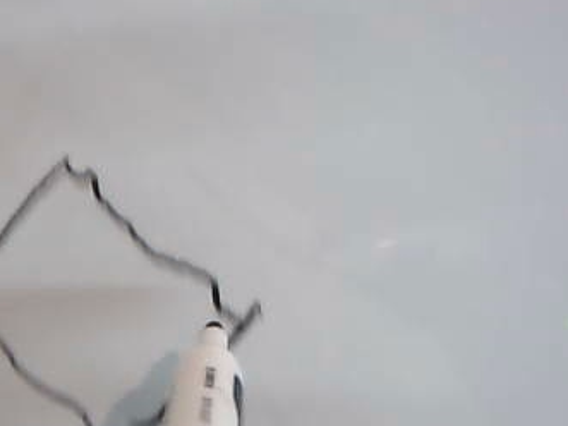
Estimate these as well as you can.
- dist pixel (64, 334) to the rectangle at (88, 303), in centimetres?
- 1.5 cm
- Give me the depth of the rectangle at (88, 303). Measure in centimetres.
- 23.5 cm
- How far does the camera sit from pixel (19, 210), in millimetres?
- 240 mm
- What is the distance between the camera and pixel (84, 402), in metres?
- 0.243 m
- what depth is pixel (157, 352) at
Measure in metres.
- 0.229 m
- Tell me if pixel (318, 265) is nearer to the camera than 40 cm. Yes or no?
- Yes
